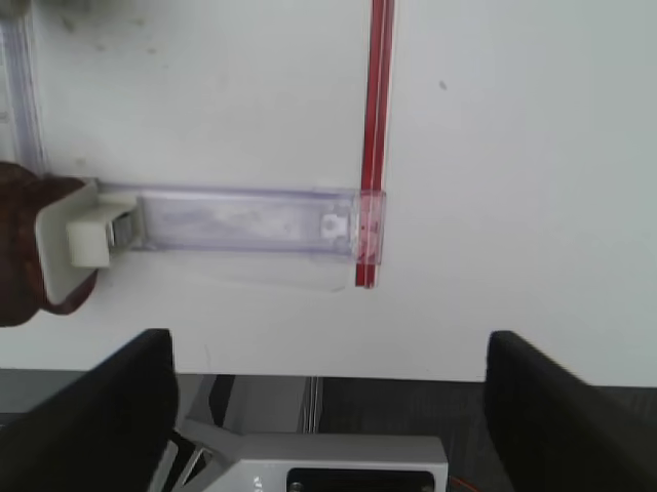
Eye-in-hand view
Answer this for the image: the spot at pixel (474, 476) closer to the camera than the spot at pixel (248, 164)?
=> No.
In this photo, does the spot at pixel (374, 193) lie less than 20 in from the point the shot was taken from?
=> Yes.
Tell me if the spot at pixel (145, 376) is farther away than the spot at pixel (290, 85).
=> No.
